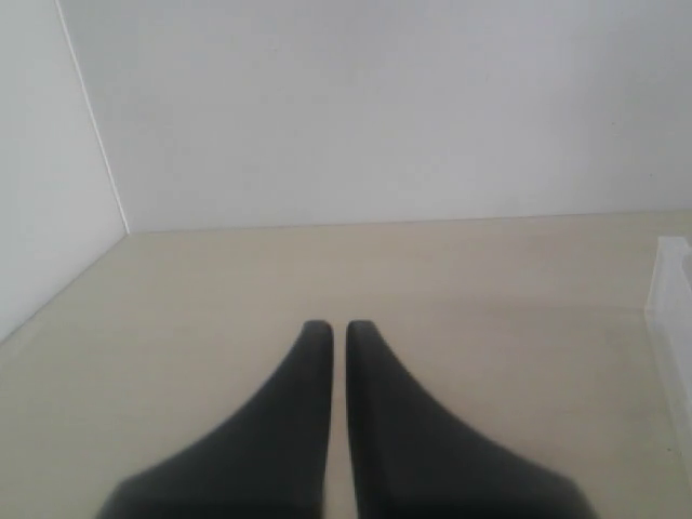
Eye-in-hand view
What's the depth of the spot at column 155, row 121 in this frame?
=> 62.9 cm.
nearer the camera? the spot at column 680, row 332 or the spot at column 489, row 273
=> The spot at column 680, row 332.
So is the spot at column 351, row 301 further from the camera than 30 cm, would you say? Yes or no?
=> Yes.
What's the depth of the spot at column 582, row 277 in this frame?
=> 51.0 cm.
